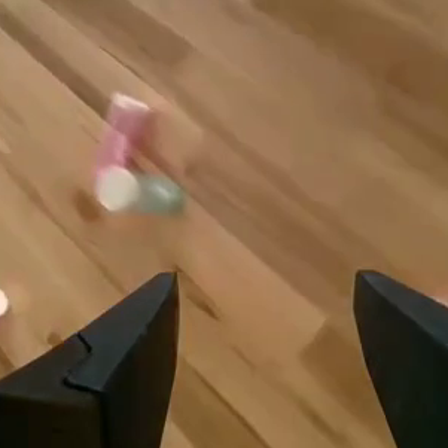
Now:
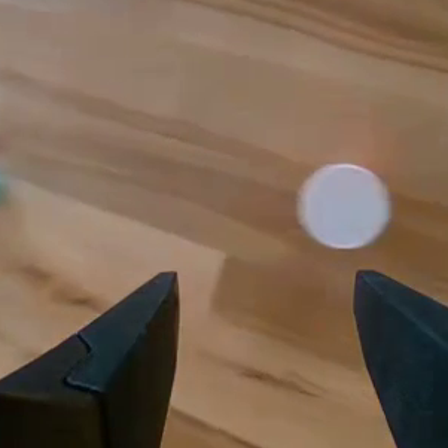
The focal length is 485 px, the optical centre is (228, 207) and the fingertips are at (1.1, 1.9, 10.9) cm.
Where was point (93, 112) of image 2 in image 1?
[269, 177]
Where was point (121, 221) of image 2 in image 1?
[258, 262]
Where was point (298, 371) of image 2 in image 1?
[349, 431]
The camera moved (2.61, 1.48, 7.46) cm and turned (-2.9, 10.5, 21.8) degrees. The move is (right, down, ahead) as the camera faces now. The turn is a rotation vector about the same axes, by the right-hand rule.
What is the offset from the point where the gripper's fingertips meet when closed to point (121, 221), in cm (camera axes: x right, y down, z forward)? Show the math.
Match in image 1: (258, 262)
Lens distortion: small
Without the rotation = (258, 262) rotated by (2.9, -10.5, -21.8) degrees = (185, 240)
Disparity in x = 185 - 121 = 64 px
Pixels from centre = 185 - 228 = -43 px
Depth = (focal length * move right - pixels from centre * move ahead) / disparity = (485 * 2.61 - (-43) * 7.46) / 64 = (1265.85 - (-320.78)) / 64 = 1586.63 / 64 = 24.8 cm
Right of the camera = (x - centre x) * depth / focal length = (121 - 228) * 24.8 / 485 = -5.5 cm
Down from the camera = (y - centre y) * depth / focal length = (221 - 207) * 24.8 / 485 = 0.7 cm
Offset = (right, down, depth) - fingertips = (-5.5, 0.7, 24.8) - (1.1, 1.9, 10.9) = (-6.6, -1.2, 13.9) cm
Between the fingers? no
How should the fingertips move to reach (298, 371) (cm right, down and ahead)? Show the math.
Match in image 1: (349, 431)
Lens distortion: small, but there's too little parallax to triangulate reliably
Depth by eye: about 22.5 cm
Right of the camera = (x - centre x) * depth / focal length = (298 - 228) * 22.5 / 485 = 3.2 cm
Down from the camera = (y - centre y) * depth / focal length = (371 - 207) * 22.5 / 485 = 7.6 cm
Offset = (right, down, depth) - fingertips = (3.2, 7.6, 22.5) - (1.1, 1.9, 10.9) = (2.1, 5.7, 11.6) cm
Between the fingers? no
